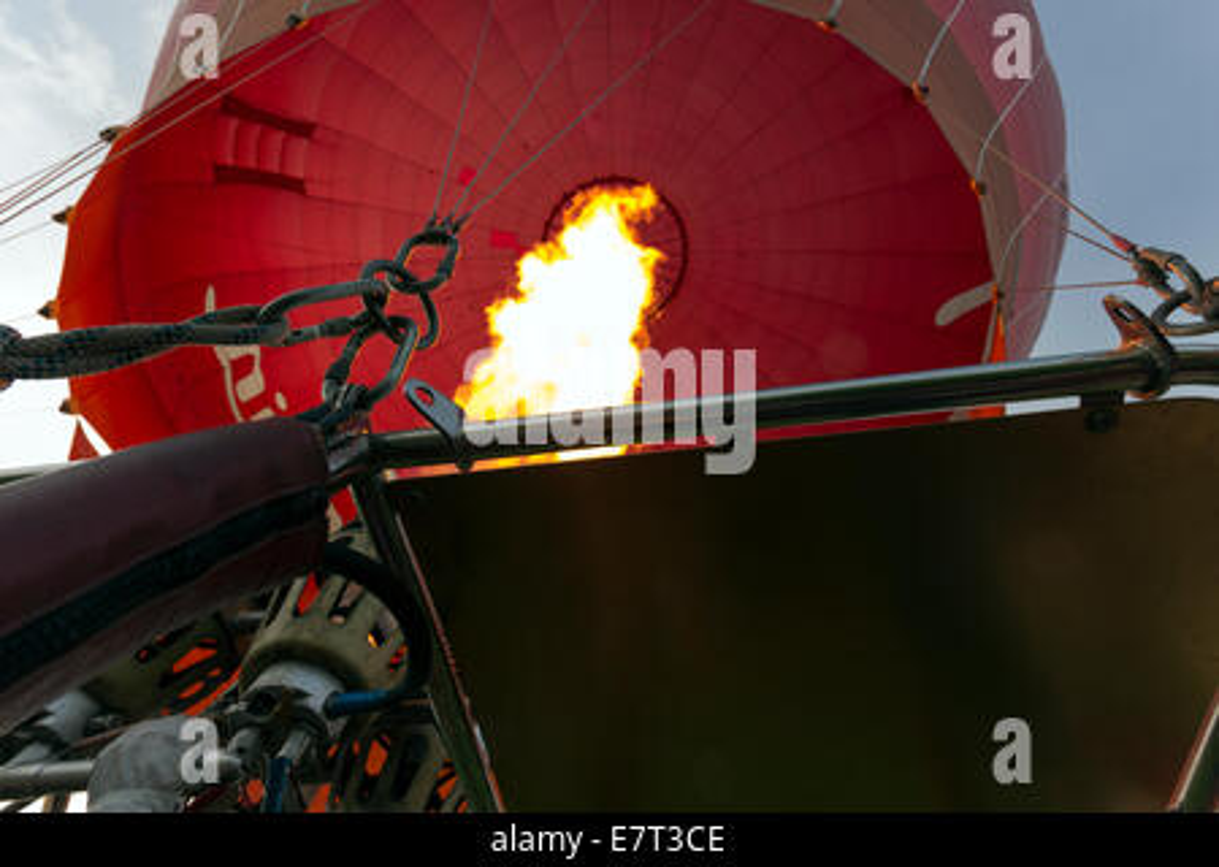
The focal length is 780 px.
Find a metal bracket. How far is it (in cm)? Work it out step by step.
Position in the image: (442, 418)
Edge pixels: (415, 380), (472, 464)
Apparent span = sqrt((472 - 415)^2 + (464 - 380)^2) = 102 px
Real span ≈ 8.1 cm
Distance = focal length * real span / apparent span = 780 * 8.1 / 102 = 61.9 cm
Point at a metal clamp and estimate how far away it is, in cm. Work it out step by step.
Position in the image: (1144, 342)
Edge pixels: (1117, 296), (1168, 388)
Apparent span = sqrt((1168 - 1117)^2 + (388 - 296)^2) = 105 px
Real span ≈ 8.0 cm
Distance = focal length * real span / apparent span = 780 * 8.0 / 105 = 59.4 cm
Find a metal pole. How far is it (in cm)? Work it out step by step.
Position in the image: (442, 651)
Edge pixels: (367, 475), (491, 811)
Apparent span = sqrt((491 - 367)^2 + (811 - 475)^2) = 358 px
Real span ≈ 35.6 cm
Distance = focal length * real span / apparent span = 780 * 35.6 / 358 = 77.6 cm
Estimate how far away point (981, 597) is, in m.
0.692
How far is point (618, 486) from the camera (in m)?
0.717
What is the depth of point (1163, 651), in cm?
65.8
